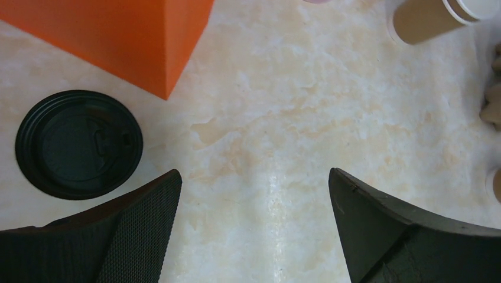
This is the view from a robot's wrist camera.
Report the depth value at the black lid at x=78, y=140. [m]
0.222 meters
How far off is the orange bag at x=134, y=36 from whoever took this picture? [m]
0.162 meters
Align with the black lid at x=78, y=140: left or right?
left
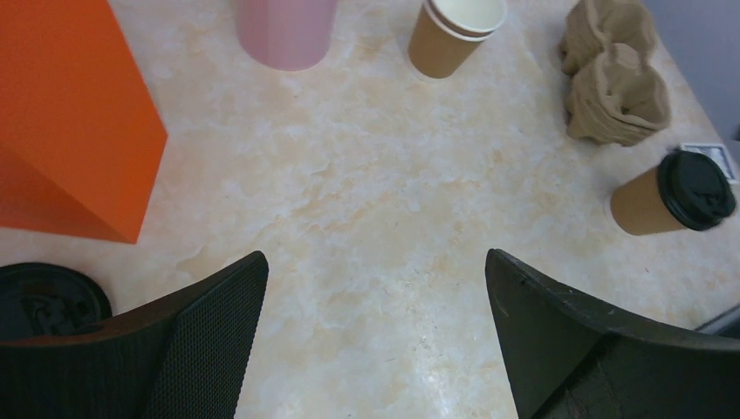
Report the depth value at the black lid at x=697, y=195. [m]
0.389 meters
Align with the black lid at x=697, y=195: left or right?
right
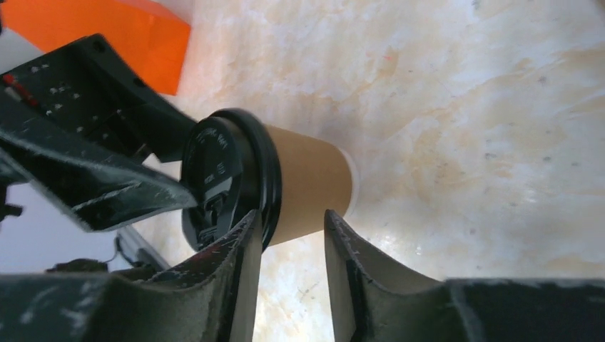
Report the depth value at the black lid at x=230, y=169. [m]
0.156 meters
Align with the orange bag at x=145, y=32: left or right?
left
